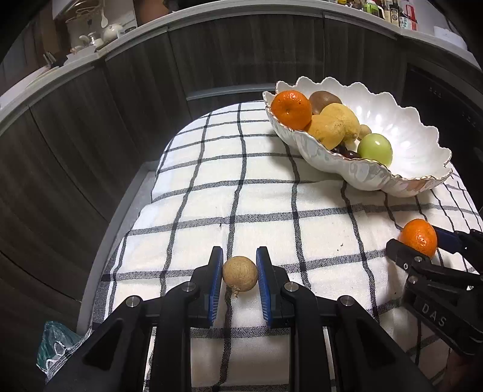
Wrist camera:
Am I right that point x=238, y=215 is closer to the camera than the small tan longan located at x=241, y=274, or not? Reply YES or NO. NO
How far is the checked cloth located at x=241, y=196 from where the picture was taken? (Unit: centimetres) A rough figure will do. 20
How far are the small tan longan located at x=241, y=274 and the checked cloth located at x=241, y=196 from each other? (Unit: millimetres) 105
